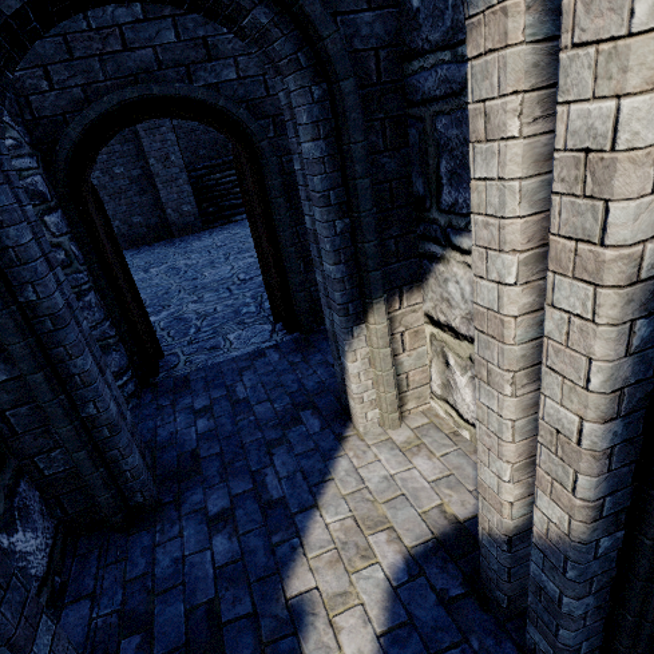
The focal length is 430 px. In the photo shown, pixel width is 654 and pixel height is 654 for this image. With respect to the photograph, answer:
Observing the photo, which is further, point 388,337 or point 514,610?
point 388,337

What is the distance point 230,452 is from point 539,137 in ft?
10.3

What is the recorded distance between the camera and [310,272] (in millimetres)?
5251

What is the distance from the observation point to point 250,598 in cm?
232

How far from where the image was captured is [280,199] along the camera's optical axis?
15.5 feet

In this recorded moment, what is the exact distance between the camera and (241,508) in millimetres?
2943

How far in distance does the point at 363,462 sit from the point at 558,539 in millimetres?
1844

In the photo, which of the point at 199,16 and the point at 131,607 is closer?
the point at 131,607

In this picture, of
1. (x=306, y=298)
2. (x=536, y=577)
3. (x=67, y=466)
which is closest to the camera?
(x=536, y=577)

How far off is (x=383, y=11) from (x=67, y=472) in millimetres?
3431

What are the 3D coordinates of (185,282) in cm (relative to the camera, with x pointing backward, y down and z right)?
(-880, -89, -295)

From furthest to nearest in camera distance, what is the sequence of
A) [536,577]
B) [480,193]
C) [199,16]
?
[199,16] > [536,577] > [480,193]

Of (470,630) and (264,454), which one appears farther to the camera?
(264,454)

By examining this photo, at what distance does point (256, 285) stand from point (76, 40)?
4.38 m

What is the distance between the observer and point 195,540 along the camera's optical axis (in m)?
2.75

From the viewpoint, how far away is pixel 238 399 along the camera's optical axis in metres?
4.30

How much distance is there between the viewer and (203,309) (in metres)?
7.04

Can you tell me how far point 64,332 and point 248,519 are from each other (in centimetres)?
169

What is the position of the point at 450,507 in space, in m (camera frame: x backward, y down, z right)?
(-2.68, 1.15, 0.77)

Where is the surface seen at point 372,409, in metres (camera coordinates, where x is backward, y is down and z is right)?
(-3.43, 0.68, 0.36)

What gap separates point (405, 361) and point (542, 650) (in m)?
1.99

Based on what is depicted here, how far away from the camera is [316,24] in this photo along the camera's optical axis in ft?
7.60

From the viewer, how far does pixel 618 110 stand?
2.89ft
